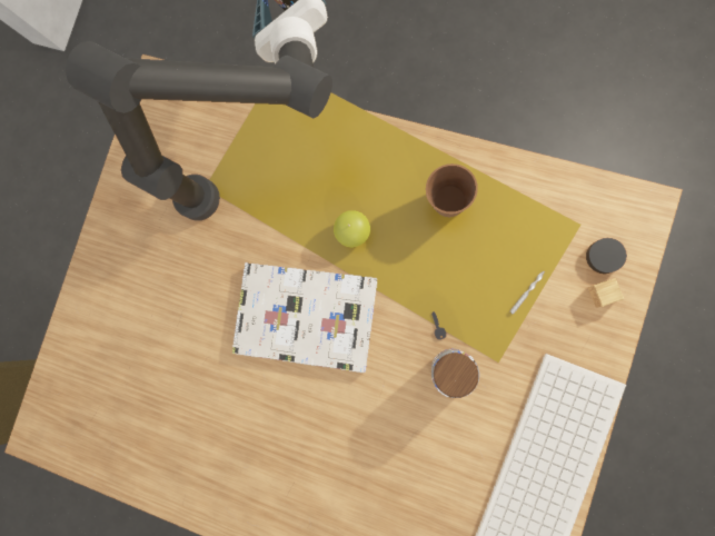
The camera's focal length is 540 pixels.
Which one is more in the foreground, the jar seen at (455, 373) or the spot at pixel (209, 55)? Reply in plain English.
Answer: The jar seen at (455, 373) and the spot at pixel (209, 55) differ in depth, and the closer of them is the jar seen at (455, 373).
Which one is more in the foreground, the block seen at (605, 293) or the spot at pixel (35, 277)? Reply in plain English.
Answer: The block seen at (605, 293) and the spot at pixel (35, 277) differ in depth, and the closer of them is the block seen at (605, 293).
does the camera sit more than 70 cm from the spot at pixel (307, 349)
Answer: yep
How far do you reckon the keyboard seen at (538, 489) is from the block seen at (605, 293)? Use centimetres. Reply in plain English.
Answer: The direct distance between the keyboard seen at (538, 489) and the block seen at (605, 293) works out to 33.1 cm.
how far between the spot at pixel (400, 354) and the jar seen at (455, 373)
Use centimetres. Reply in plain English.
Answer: distance from the spot at pixel (400, 354) to the jar seen at (455, 373) is roughly 14.3 cm
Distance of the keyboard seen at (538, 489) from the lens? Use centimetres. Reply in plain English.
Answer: From where the picture was taken, the keyboard seen at (538, 489) is about 86.5 cm away.
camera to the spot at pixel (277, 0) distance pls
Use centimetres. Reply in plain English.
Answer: The z-distance from the camera to the spot at pixel (277, 0) is 91.7 cm.
